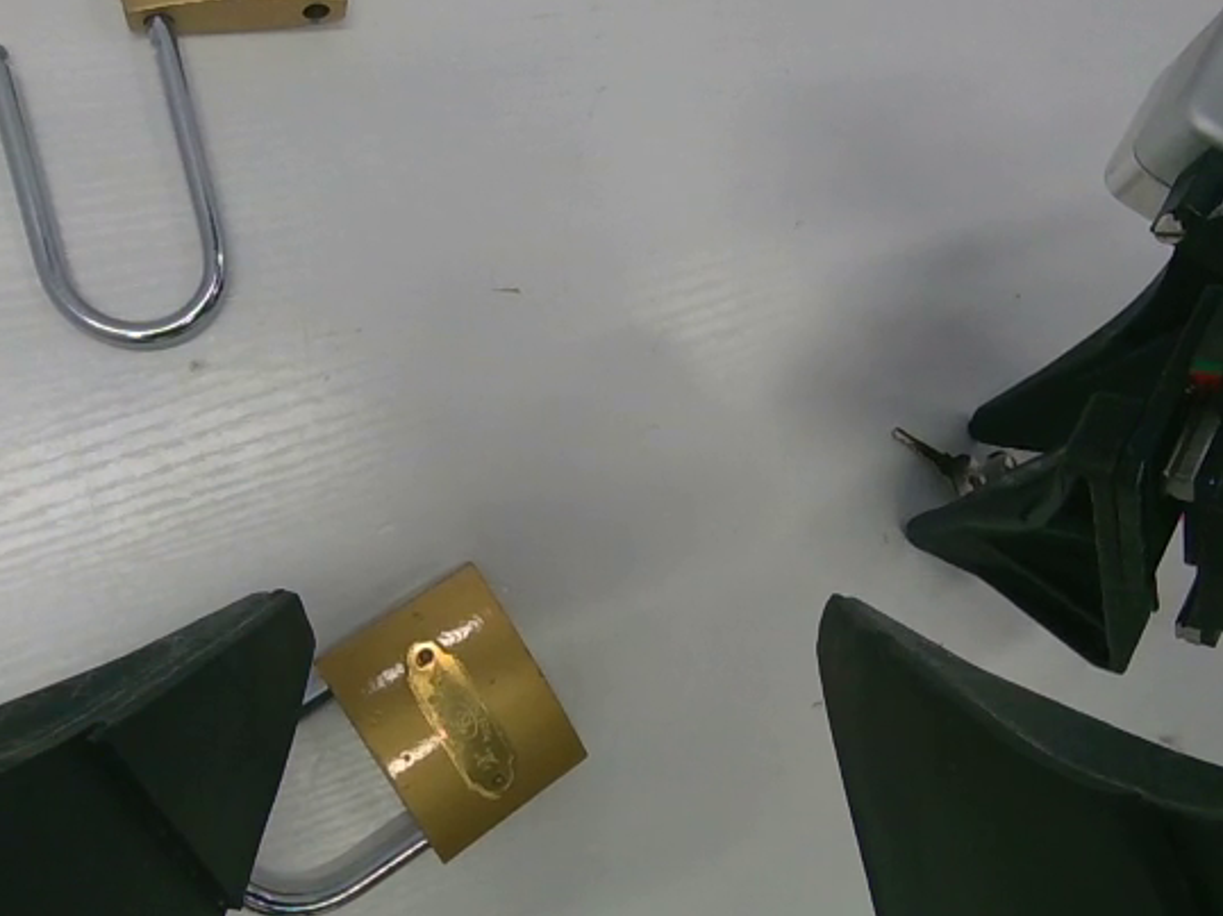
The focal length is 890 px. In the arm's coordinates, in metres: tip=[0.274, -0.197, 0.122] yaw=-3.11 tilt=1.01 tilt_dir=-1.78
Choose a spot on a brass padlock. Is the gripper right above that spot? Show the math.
Brass padlock: at (448, 701)
Going straight down, the gripper lands at: (441, 593)
Offset right in the image: about 0.002 m
Offset up in the image: about -0.029 m
Image right, in the arm's axes = (cos(yaw), sin(yaw)) = (cos(-3.11), sin(-3.11)) = (-1.000, -0.032)
Image up, in the arm's axes = (-sin(yaw), cos(yaw)) = (0.032, -1.000)
Move = offset right * image right + offset up * image up = 0.002 * (-1.000, -0.032) + (-0.029) * (0.032, -1.000) = (-0.003, 0.029) m
Goal = tip + move = (0.274, -0.197) + (-0.003, 0.029) = (0.271, -0.168) m
Length of the move = sqrt((-0.003)^2 + 0.029^2) = 0.029 m
Lined up (within 0.02 m)? 0.029 >= 0.02, so no
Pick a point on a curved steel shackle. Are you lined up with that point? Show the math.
Curved steel shackle: at (180, 326)
Going straight down, the gripper lands at: (441, 593)
Offset right in the image: about -0.069 m
Offset up in the image: about 0.068 m
Image right, in the arm's axes = (cos(yaw), sin(yaw)) = (cos(-3.11), sin(-3.11)) = (-1.000, -0.032)
Image up, in the arm's axes = (-sin(yaw), cos(yaw)) = (0.032, -1.000)
Move = offset right * image right + offset up * image up = -0.069 * (-1.000, -0.032) + 0.068 * (0.032, -1.000) = (0.071, -0.066) m
Goal = tip + move = (0.274, -0.197) + (0.071, -0.066) = (0.345, -0.263) m
Length of the move = sqrt(0.071^2 + (-0.066)^2) = 0.097 m
Lined up (within 0.02 m)? 0.097 >= 0.02, so no
